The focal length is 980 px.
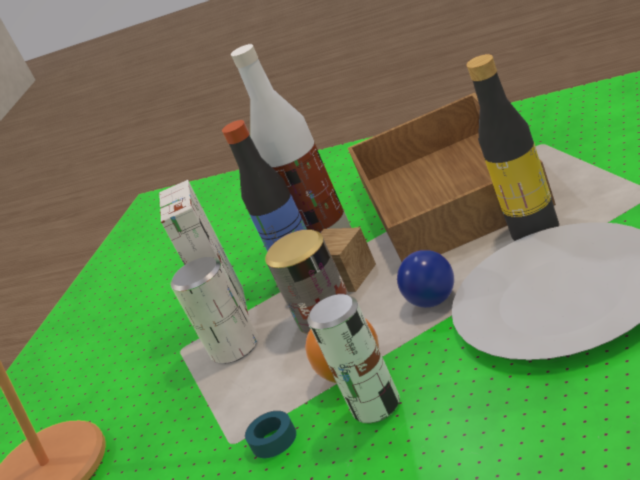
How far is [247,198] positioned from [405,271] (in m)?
0.248

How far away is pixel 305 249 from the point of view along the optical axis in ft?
3.749

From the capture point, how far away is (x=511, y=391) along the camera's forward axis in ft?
3.182

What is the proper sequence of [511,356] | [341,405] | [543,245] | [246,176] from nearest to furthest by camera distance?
[511,356] < [341,405] < [543,245] < [246,176]

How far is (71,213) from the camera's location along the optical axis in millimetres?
3788

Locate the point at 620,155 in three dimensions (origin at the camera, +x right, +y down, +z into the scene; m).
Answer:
(0.390, -0.110, 1.271)

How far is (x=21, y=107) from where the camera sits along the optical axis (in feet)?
18.139

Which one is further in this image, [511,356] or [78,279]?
[78,279]

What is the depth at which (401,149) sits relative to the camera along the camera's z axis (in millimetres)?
1471

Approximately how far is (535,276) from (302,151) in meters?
0.350

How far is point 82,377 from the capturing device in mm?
1320

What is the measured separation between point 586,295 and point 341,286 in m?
0.291

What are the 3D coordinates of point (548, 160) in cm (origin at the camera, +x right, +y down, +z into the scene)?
(31.1, -10.8, 133.2)

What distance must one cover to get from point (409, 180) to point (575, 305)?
0.448 meters

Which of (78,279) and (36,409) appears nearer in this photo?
(36,409)

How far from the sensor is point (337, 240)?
124.3 cm

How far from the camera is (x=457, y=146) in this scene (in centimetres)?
146.7

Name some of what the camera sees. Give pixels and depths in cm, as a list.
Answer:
- plate [553, 292]: 107.2 cm
- bottle [510, 155]: 111.9 cm
